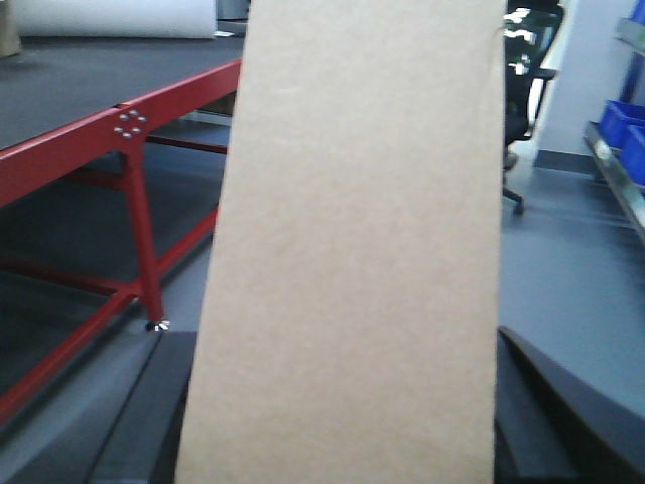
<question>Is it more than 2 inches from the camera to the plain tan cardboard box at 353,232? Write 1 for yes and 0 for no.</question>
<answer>1</answer>
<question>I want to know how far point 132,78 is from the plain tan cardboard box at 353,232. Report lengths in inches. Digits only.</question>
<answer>63.3</answer>
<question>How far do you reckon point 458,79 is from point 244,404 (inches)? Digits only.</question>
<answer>2.6</answer>
